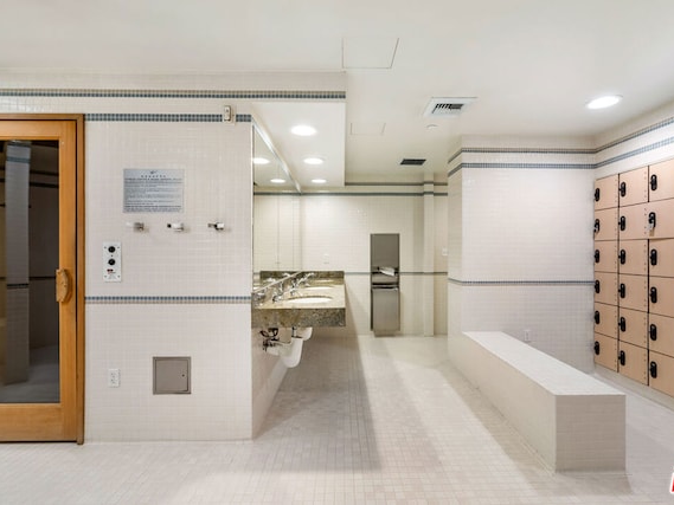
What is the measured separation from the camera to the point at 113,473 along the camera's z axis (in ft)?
7.31

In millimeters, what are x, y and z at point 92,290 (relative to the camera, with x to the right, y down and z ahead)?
(-1680, 262, 2608)

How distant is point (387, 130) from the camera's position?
3821 millimetres

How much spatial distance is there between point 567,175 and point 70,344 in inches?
188

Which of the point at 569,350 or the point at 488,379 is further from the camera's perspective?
the point at 569,350

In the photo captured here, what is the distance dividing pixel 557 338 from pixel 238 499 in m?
3.53

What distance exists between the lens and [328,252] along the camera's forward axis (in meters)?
5.87

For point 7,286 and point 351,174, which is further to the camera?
point 351,174

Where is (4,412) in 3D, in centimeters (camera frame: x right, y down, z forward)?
(-226, 109, 259)

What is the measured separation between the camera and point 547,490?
2.01m

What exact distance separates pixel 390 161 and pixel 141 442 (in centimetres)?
416

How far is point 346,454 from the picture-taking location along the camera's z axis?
7.81ft

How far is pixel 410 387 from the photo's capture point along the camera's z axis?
3569 mm

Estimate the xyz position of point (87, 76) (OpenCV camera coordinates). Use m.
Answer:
(-1.73, -1.22, 2.62)

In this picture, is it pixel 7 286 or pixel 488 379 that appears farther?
pixel 488 379

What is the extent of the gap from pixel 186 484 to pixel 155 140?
7.19ft

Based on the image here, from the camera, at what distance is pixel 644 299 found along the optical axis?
130 inches

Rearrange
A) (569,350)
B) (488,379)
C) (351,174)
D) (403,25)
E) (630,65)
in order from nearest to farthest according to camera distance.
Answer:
1. (403,25)
2. (630,65)
3. (488,379)
4. (569,350)
5. (351,174)

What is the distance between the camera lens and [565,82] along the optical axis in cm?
271

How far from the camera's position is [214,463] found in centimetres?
232

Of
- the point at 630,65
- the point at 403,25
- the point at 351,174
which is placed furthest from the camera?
the point at 351,174

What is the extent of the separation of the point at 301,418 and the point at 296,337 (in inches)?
24.5

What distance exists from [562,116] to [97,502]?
446 cm
